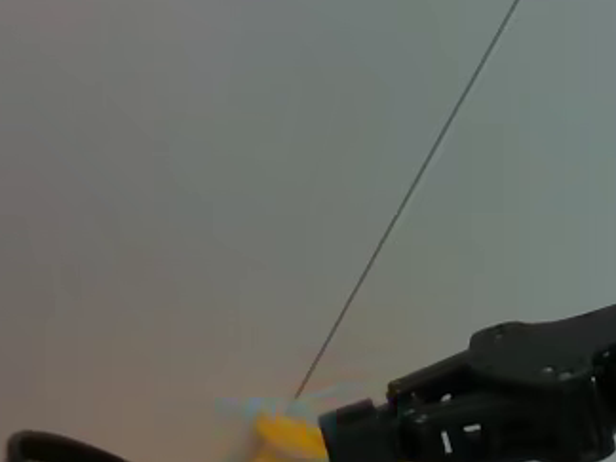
> How far away does the spot at [2, 198] sit from the point where this was shot (centimetres)? Number only.
43.8
> How much distance lies between the spot at [341, 179] and the spot at [276, 405], point to point (centimetres)? Number only.
11.3
> I'd like the distance from the camera to the spot at [341, 179]. Use centimetres. Number only.
53.9
